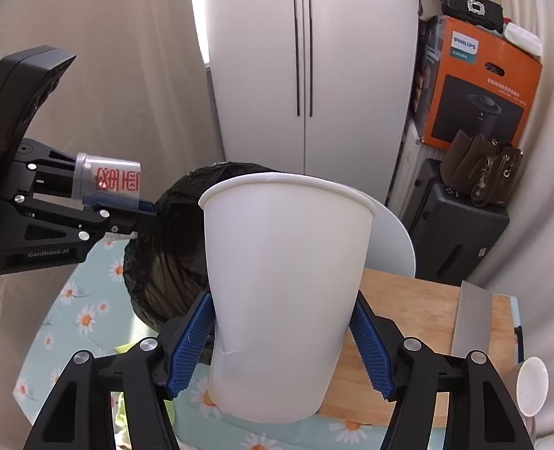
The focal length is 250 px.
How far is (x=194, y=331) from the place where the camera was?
84mm

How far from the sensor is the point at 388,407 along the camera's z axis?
0.796 feet

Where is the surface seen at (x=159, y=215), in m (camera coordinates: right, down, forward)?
(-0.152, -0.013, 0.297)

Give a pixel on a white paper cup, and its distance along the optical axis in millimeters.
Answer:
(282, 287), 78 millimeters

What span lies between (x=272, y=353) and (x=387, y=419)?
1.001ft

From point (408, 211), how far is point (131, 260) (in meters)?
1.112

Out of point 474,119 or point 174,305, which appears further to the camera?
point 474,119

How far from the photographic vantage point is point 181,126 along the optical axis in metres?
1.032

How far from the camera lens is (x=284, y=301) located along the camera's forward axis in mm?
77

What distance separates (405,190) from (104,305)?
123.3 cm

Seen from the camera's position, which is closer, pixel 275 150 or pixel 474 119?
pixel 474 119

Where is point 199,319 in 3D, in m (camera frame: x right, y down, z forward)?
(-0.031, 0.037, 0.090)

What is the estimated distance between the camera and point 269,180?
0.080 meters

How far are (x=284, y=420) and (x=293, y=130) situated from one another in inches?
51.14

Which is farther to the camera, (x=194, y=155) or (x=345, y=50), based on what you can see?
(x=194, y=155)

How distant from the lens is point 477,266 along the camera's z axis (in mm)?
820

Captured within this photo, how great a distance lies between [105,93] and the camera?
0.589m

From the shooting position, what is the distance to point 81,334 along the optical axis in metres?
0.337
